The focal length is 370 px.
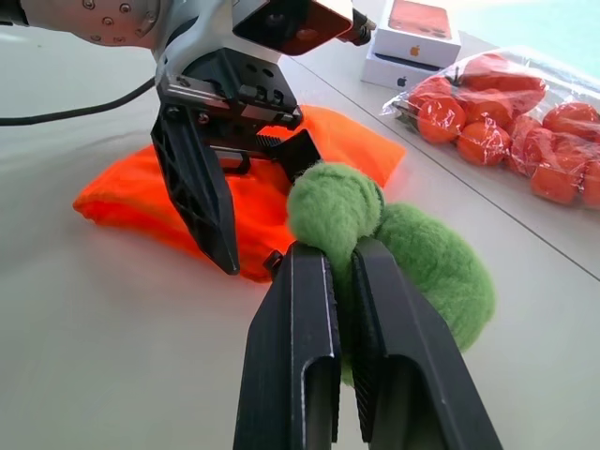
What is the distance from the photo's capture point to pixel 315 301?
65mm

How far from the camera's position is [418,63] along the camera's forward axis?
1.377 feet

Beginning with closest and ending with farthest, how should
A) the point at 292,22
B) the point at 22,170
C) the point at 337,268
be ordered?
the point at 337,268 → the point at 292,22 → the point at 22,170

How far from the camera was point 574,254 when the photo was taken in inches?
9.86

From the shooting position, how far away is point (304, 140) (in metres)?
0.202

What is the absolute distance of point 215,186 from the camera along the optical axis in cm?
14.1

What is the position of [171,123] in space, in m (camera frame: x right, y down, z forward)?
(-0.052, -0.041, 0.153)

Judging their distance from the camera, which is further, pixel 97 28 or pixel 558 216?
pixel 558 216

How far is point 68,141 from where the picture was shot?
10.59 inches

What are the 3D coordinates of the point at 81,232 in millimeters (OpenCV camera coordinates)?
(-123, 6, 209)

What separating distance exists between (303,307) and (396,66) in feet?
1.349

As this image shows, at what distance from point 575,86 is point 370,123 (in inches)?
7.05

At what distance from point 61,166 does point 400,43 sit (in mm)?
357

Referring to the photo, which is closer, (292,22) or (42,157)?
(292,22)

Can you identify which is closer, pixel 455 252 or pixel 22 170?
pixel 455 252

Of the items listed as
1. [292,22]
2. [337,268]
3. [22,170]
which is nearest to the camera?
[337,268]

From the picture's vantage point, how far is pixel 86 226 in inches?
8.41

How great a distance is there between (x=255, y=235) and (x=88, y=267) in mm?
91

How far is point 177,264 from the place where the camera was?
203 millimetres

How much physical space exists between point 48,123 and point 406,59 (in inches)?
14.25

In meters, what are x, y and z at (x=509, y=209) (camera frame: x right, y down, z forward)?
(0.162, -0.010, 0.280)

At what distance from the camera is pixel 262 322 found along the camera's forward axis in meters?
0.067

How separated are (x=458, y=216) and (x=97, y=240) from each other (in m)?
0.238
